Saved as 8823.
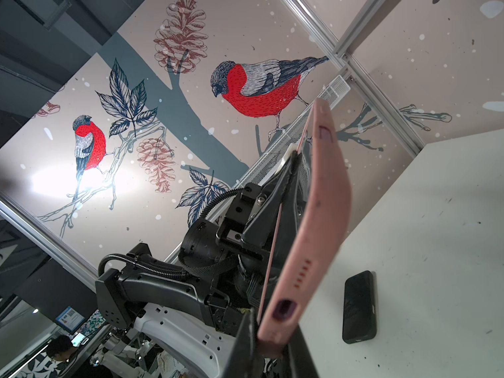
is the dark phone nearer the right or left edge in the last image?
right

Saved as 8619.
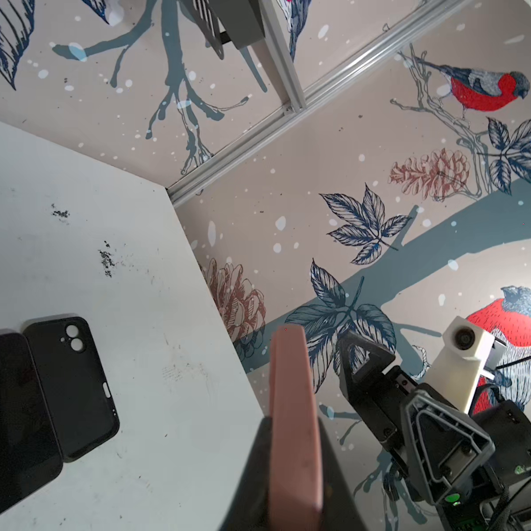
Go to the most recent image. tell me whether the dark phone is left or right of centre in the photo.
left

